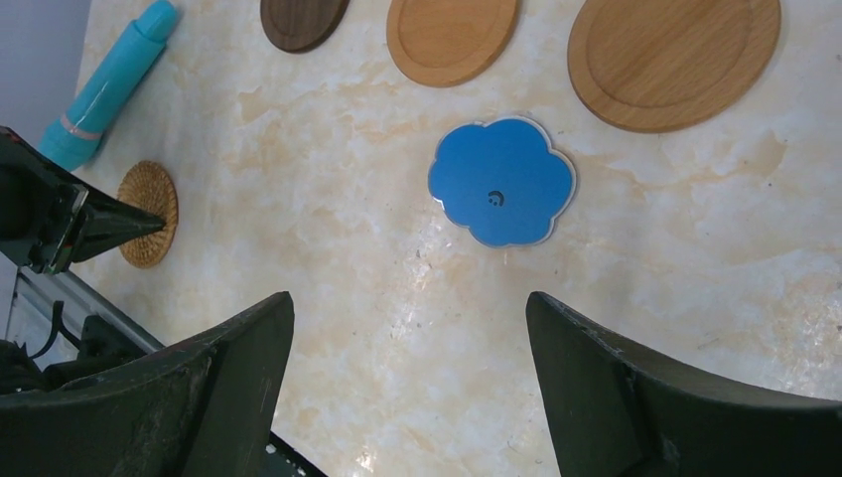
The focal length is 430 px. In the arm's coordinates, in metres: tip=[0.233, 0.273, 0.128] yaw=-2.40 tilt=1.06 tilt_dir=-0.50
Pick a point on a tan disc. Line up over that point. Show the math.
Tan disc: at (667, 57)
Going straight down, the gripper lands at: (511, 294)
Gap right in the image ~ 0.086 m
Gap up in the image ~ 0.116 m
Image right, in the arm's axes = (cos(yaw), sin(yaw)) = (cos(-2.40), sin(-2.40)) = (-0.737, -0.675)
Image up, in the arm's axes = (-sin(yaw), cos(yaw)) = (0.675, -0.737)
Move = gap right * image right + gap up * image up = 0.086 * (-0.737, -0.675) + 0.116 * (0.675, -0.737) = (0.015, -0.144) m
Target = tip + move = (0.233, 0.273) + (0.015, -0.144) = (0.248, 0.129) m
Distance to move = sqrt(0.015**2 + (-0.144)**2) = 0.145 m
Lined up to begin with (within 0.02 m)? 0.145 >= 0.02, so no
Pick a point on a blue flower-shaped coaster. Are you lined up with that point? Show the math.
Blue flower-shaped coaster: at (500, 178)
Going straight down, the gripper lands at: (511, 294)
Gap right in the image ~ -0.003 m
Gap up in the image ~ 0.068 m
Image right, in the arm's axes = (cos(yaw), sin(yaw)) = (cos(-2.40), sin(-2.40)) = (-0.737, -0.675)
Image up, in the arm's axes = (-sin(yaw), cos(yaw)) = (0.675, -0.737)
Move = gap right * image right + gap up * image up = -0.003 * (-0.737, -0.675) + 0.068 * (0.675, -0.737) = (0.048, -0.048) m
Target = tip + move = (0.233, 0.273) + (0.048, -0.048) = (0.281, 0.225) m
Distance to move = sqrt(0.048**2 + (-0.048)**2) = 0.068 m
Lined up (within 0.02 m)? 0.068 >= 0.02, so no
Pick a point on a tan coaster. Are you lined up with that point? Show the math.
Tan coaster: at (147, 189)
Going straight down, the gripper lands at: (511, 294)
Gap right in the image ~ -0.363 m
Gap up in the image ~ 0.099 m
Image right, in the arm's axes = (cos(yaw), sin(yaw)) = (cos(-2.40), sin(-2.40)) = (-0.737, -0.675)
Image up, in the arm's axes = (-sin(yaw), cos(yaw)) = (0.675, -0.737)
Move = gap right * image right + gap up * image up = -0.363 * (-0.737, -0.675) + 0.099 * (0.675, -0.737) = (0.334, 0.172) m
Target = tip + move = (0.233, 0.273) + (0.334, 0.172) = (0.567, 0.445) m
Distance to move = sqrt(0.334**2 + 0.172**2) = 0.376 m
Lined up (within 0.02 m)? 0.376 >= 0.02, so no
